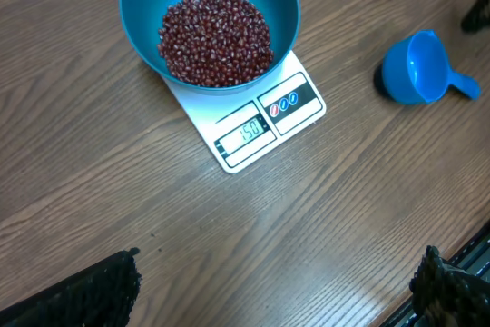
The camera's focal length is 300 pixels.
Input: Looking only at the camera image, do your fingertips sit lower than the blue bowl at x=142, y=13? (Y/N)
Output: Y
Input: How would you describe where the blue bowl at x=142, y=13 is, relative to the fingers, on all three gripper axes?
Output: 141mm to the left, 79mm up, 263mm forward
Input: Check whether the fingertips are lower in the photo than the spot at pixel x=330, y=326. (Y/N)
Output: N
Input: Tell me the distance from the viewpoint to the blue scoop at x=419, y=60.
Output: approximately 396mm
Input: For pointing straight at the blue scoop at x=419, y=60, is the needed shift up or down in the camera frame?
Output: up
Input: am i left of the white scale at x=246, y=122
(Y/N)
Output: N
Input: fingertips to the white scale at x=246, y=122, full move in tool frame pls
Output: 43mm to the left, 39mm down, 271mm forward
